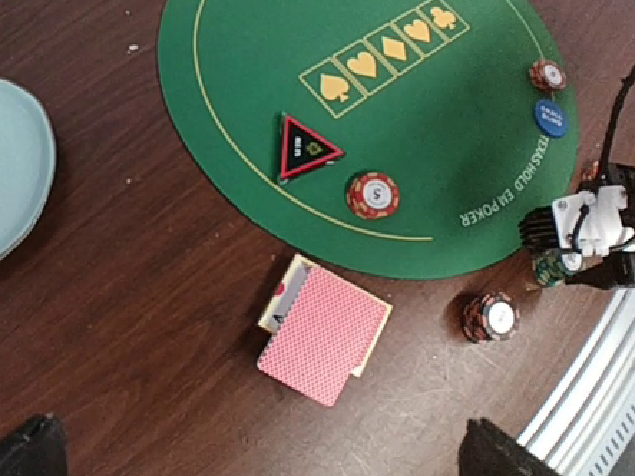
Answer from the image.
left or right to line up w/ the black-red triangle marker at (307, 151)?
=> Confirmed: right.
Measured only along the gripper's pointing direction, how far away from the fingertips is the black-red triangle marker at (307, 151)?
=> Close to 33.8 cm.
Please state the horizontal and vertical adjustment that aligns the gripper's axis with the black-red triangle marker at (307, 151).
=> Move 4.2 cm right and 4.5 cm down.
